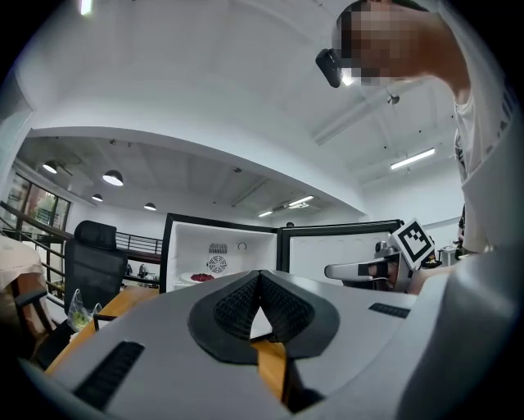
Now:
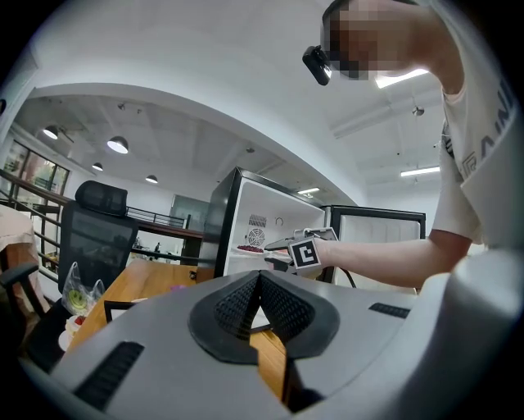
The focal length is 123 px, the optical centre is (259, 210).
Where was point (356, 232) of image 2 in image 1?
[311, 251]
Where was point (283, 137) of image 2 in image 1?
[261, 155]
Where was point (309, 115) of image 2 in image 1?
[288, 127]
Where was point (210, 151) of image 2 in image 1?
[201, 175]
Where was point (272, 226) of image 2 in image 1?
[234, 252]
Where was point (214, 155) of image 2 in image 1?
[205, 178]
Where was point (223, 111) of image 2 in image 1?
[198, 140]
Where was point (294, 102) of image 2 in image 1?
[270, 118]
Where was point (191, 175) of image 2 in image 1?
[188, 199]
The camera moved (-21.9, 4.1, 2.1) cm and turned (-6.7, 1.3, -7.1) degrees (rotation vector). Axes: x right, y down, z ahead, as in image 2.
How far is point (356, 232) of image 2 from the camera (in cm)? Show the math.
In image 1: (311, 251)
Lens distortion: too large to triangulate
Depth by eye ≈ 38.7 cm
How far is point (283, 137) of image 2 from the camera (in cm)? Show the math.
In image 1: (261, 155)
Lens distortion: too large to triangulate
Depth by eye ≈ 145.3 cm
